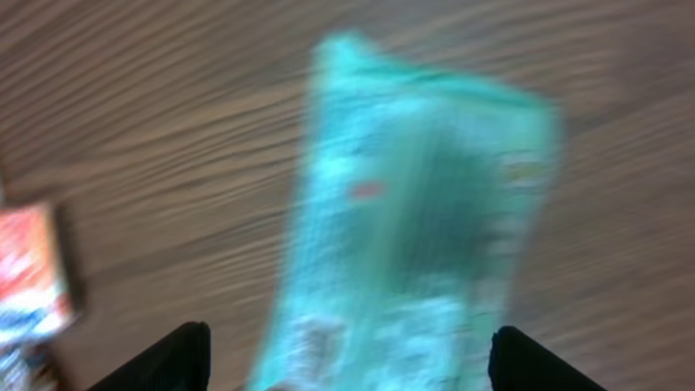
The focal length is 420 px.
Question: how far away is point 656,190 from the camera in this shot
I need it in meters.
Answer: 0.22 m

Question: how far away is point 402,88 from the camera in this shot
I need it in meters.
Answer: 0.23 m

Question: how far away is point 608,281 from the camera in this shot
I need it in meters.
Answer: 0.22 m

